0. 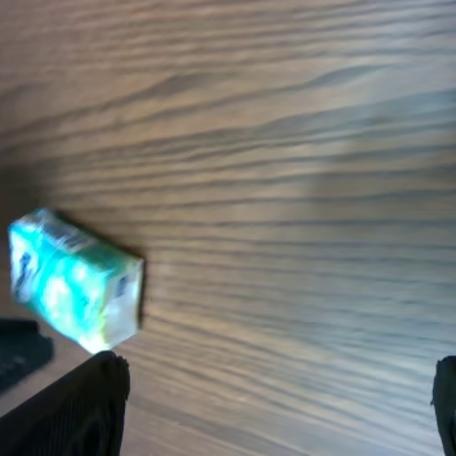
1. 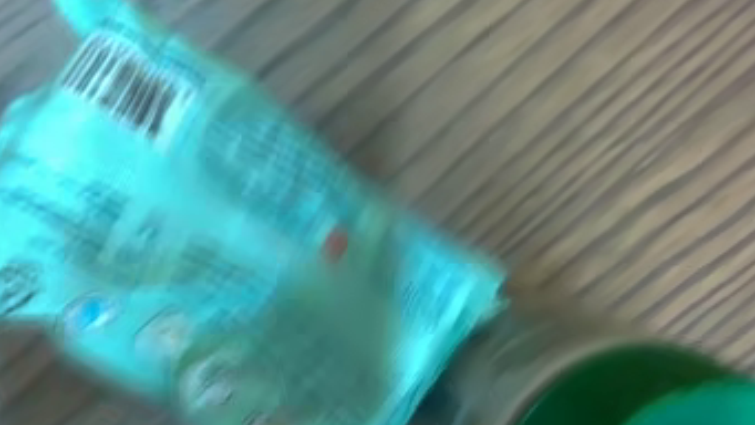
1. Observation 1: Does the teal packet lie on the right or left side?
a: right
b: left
b
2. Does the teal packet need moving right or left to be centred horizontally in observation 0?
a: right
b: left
a
